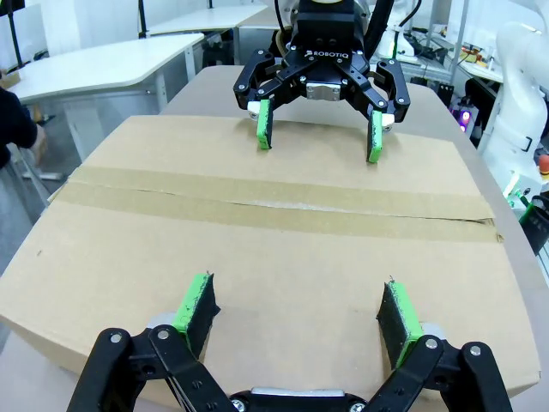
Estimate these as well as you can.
3D distance between the point at x=78, y=207 and the point at x=409, y=226 (centimetres): 25
d(the point at x=333, y=231, the cardboard at x=283, y=248) (centimetres): 4
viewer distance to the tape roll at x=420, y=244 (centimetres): no tape roll in this image
the point at x=362, y=372 distance to camera (centimetres): 13
